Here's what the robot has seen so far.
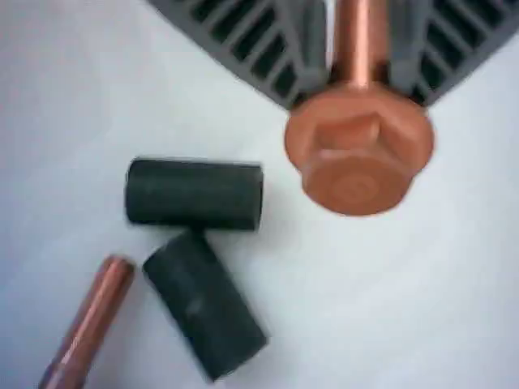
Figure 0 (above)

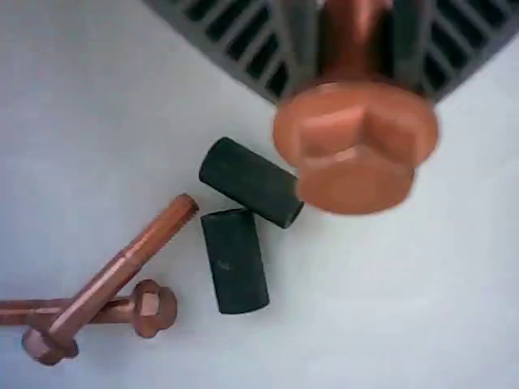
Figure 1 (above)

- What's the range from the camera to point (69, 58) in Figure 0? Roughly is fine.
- About 192 millimetres
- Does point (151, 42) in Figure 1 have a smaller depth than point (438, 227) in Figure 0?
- Nope
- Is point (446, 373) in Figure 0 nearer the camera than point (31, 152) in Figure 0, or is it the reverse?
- Point (31, 152) in Figure 0
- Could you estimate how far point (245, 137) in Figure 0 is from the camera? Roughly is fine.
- About 204 millimetres
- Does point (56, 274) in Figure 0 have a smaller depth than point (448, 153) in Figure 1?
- Yep
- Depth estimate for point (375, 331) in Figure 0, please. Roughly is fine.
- About 244 millimetres
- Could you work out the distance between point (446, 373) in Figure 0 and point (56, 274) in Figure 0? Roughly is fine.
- About 268 millimetres
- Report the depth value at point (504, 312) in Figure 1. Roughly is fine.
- About 285 millimetres
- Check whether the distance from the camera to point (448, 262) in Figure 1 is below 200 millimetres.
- Nope
